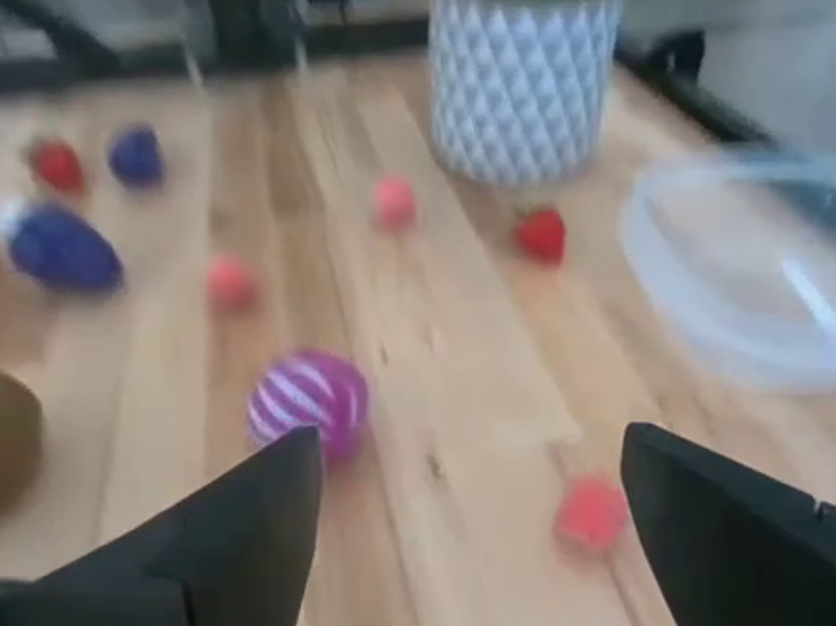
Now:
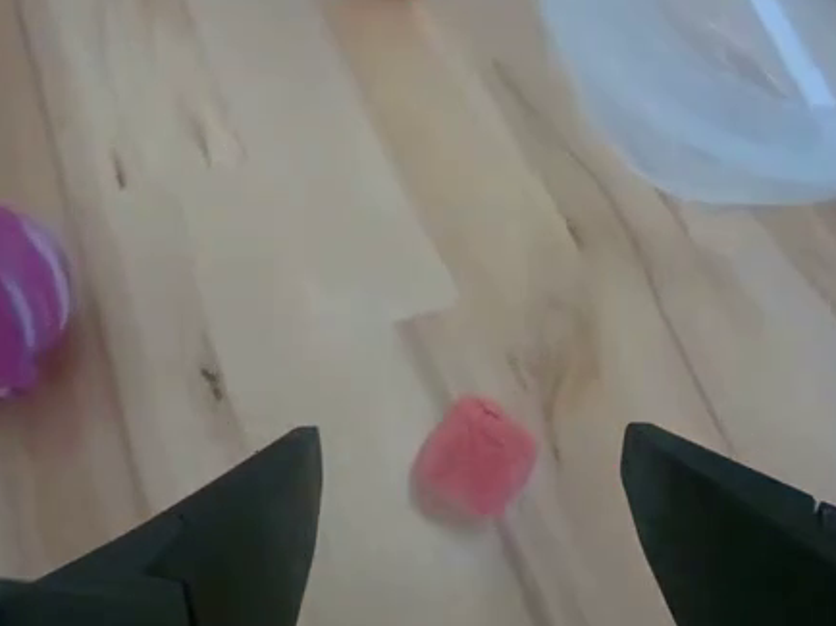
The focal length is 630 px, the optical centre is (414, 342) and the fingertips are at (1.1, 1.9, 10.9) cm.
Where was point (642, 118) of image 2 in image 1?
[698, 331]
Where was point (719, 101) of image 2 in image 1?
[744, 320]
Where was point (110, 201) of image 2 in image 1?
[379, 371]
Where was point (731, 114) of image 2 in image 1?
[752, 328]
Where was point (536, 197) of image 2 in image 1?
[634, 381]
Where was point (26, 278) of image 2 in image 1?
[357, 390]
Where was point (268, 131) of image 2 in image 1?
[467, 338]
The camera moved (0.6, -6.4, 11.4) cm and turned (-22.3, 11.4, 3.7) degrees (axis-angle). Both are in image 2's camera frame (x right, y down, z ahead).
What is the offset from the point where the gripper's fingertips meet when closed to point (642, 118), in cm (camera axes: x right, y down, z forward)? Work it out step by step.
Match in image 1: (698, 331)
Lens distortion: small
Corrected for the turn = (698, 331) rotated by (22.3, -11.4, -3.7) degrees = (565, 65)
Parallax in x = 565 - 642 = -77 px
Pixels from centre = 565 - 414 = 151 px
Depth = (focal length · move right - pixels from centre · move ahead) / parallax = (630 · 0.6 - 151 · 11.4) / (-77) = (378 - 1721.4) / (-77) = -1343.4 / (-77) = 17.4 cm
Right of the camera = (x - centre x) · depth / focal length = (642 - 414) · 17.4 / 630 = 6.3 cm
Down from the camera = (y - centre y) · depth / focal length = (118 - 342) · 17.4 / 630 = -6.2 cm
Offset = (right, down, depth) - fingertips = (6.3, -6.2, 17.4) - (1.1, 1.9, 10.9) = (5.2, -8.1, 6.5) cm
Would closing now pinch that exact spot? no
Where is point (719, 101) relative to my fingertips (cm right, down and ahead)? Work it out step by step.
Match in image 1: (744, 320)
Lens distortion: small
Corrected for the turn = (744, 320) rotated by (22.3, -11.4, -3.7) degrees = (610, 51)
Parallax in x = 610 - 719 = -109 px
Pixels from centre = 610 - 414 = 196 px
Depth = (focal length · move right - pixels from centre · move ahead) / parallax = (630 · 0.6 - 196 · 11.4) / (-109) = (378 - 2234.4) / (-109) = -1856.4 / (-109) = 17.0 cm
Right of the camera = (x - centre x) · depth / focal length = (719 - 414) · 17.0 / 630 = 8.2 cm
Down from the camera = (y - centre y) · depth / focal length = (101 - 342) · 17.0 / 630 = -6.5 cm
Offset = (right, down, depth) - fingertips = (8.2, -6.5, 17.0) - (1.1, 1.9, 10.9) = (7.1, -8.4, 6.1) cm
Would closing now pinch that exact spot? no
